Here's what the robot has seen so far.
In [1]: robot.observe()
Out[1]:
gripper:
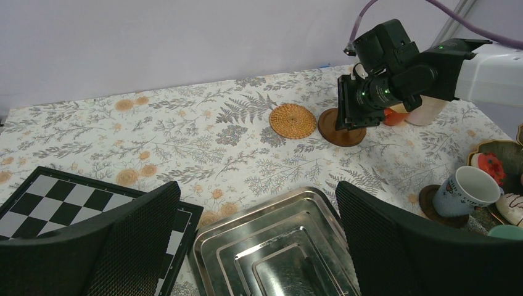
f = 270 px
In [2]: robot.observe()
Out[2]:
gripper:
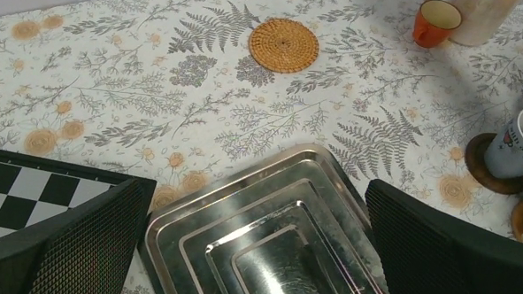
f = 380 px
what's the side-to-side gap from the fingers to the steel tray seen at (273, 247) Right 0.7 in
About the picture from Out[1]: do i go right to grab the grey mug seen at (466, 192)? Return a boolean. True
